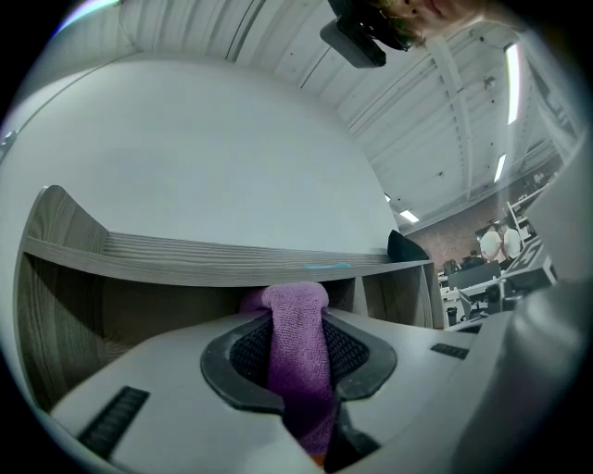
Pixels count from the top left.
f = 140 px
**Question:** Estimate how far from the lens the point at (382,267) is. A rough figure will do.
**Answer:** roughly 7 inches

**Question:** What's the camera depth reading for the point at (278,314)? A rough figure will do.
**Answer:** roughly 4 inches

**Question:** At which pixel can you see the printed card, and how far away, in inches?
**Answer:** This photo doesn't show any printed card.

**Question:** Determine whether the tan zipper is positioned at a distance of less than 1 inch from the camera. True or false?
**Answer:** I can't see the tan zipper here.

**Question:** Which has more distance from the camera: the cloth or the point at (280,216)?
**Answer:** the point at (280,216)

